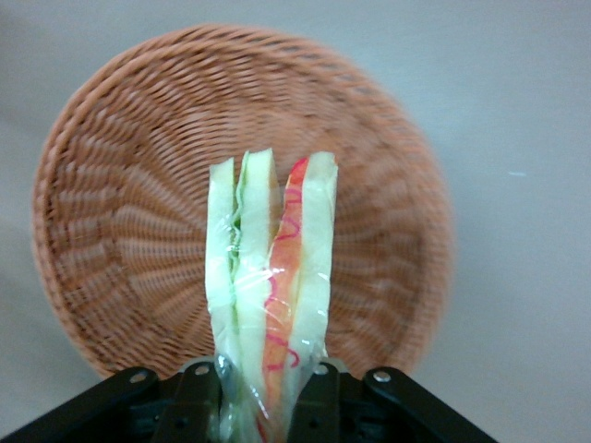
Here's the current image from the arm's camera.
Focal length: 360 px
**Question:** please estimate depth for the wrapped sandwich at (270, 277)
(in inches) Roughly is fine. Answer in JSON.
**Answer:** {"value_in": 6}

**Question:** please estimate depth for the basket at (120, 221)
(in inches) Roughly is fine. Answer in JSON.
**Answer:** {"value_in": 12}

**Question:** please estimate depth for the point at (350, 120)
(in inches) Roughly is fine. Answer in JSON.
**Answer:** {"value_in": 9}

